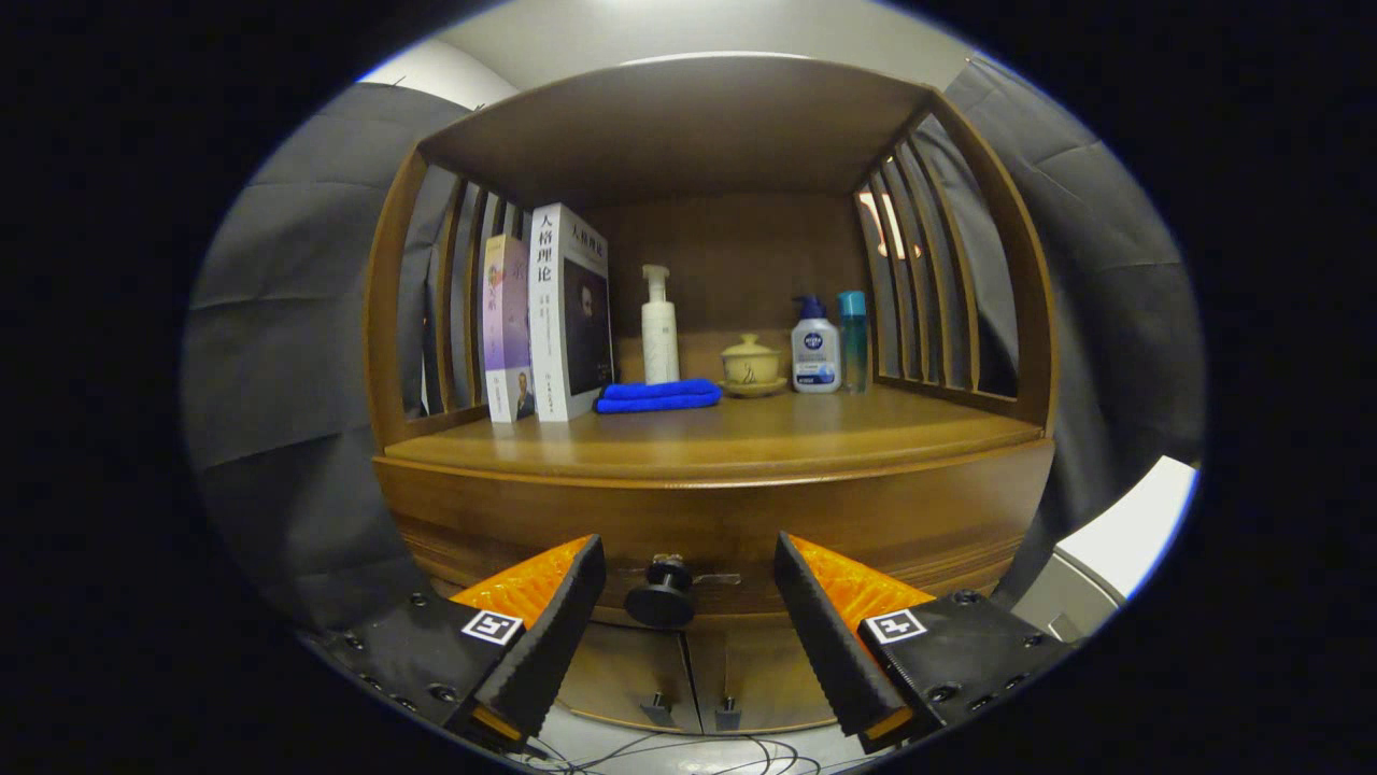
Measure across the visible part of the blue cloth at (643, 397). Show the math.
Physical size ≈ 13.4 cm
Edge pixels: (599, 400), (721, 392)
Size in pixels = √((721 - 599)² + (400 - 392)²) = 122 px
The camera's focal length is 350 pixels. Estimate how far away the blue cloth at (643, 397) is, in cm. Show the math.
Depth = focal length · physical size / size in pixels = 350 · 13.4 / 122 = 38.4 cm
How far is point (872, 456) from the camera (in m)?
0.179
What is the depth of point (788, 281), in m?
0.506
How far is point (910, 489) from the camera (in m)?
0.164
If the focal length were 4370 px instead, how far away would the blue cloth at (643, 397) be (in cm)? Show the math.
Depth = focal length · physical size / size in pixels = 4370 · 13.4 / 122 = 480.0 cm
